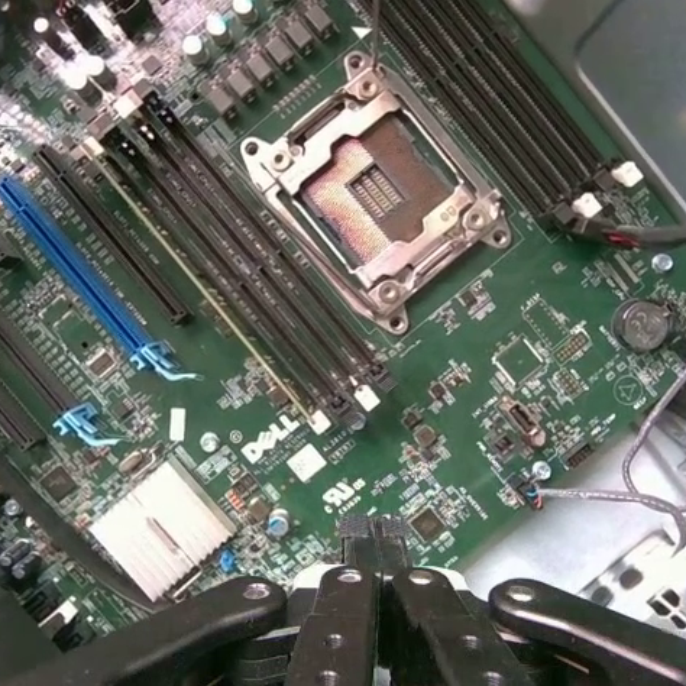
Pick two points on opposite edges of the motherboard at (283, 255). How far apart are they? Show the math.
Actual size ≈ 28.4 cm
Opposite edges: (31, 484), (527, 36)
Apparent size = √((527 - 31)² + (484 - 36)²) = 668 px
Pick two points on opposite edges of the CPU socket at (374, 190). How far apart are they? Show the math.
Actual size ≈ 8.5 cm
Opposite edges: (310, 113), (442, 271)
Apparent size = √((442 - 310)² + (271 - 113)²) = 206 px
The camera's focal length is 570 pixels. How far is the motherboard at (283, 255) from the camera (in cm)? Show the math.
Depth = focal length × actual size / apparent size = 570 × 28.4 / 668 = 24.2 cm
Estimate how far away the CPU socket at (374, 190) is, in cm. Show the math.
Depth = focal length × actual size / apparent size = 570 × 8.5 / 206 = 23.5 cm
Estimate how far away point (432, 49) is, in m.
0.23
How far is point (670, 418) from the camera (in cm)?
25.9
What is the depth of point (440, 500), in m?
0.24
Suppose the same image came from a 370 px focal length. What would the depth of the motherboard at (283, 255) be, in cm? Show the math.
Depth = focal length × actual size / apparent size = 370 × 28.4 / 668 = 15.7 cm
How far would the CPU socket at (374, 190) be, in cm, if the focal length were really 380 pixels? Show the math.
Depth = focal length × actual size / apparent size = 380 × 8.5 / 206 = 15.7 cm
